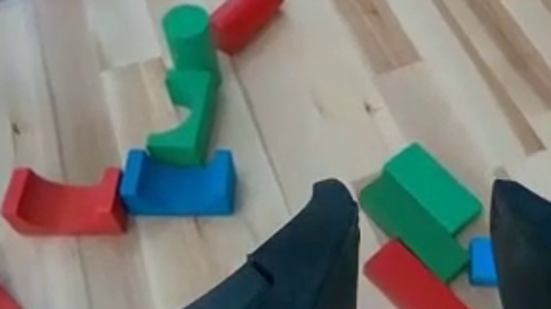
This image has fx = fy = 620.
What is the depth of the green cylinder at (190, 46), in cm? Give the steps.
Actual span ≈ 4.0 cm
Endpoints: (183, 7), (194, 69)
Span in pixels = √((194 − 183)² + (69 − 7)²) = 63 px
Depth = focal length × actual span / span in pixels = 620 × 4.0 / 63 = 39.4 cm
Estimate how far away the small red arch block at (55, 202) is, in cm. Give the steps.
Actual span ≈ 6.4 cm
Endpoints: (4, 202), (121, 202)
Span in pixels = 121 − 4 = 117 px
Depth = focal length × actual span / span in pixels = 620 × 6.4 / 117 = 33.9 cm
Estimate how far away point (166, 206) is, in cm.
36.5
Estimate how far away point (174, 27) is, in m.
0.384
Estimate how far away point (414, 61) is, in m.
0.457
